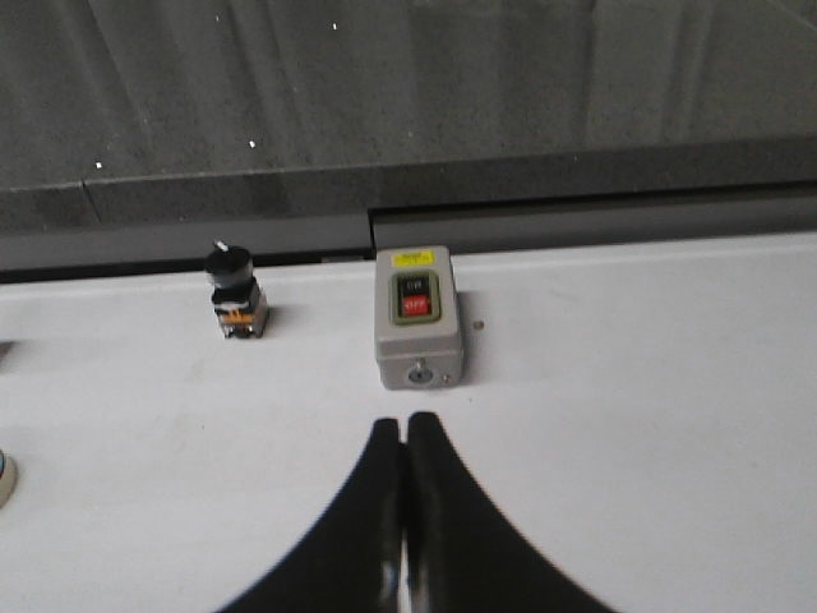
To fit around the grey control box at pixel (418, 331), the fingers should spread 55 millimetres.
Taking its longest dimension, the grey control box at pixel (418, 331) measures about 106 millimetres.
